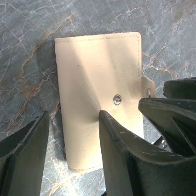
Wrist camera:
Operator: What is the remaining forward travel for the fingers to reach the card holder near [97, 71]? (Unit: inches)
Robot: About 0.9 inches, forward only.
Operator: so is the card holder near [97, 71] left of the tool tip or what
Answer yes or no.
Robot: no
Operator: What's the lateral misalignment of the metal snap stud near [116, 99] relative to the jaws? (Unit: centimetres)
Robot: My estimate is 3.6 centimetres right.
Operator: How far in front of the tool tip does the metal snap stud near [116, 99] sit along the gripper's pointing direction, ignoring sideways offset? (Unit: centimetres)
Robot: Roughly 1.5 centimetres.
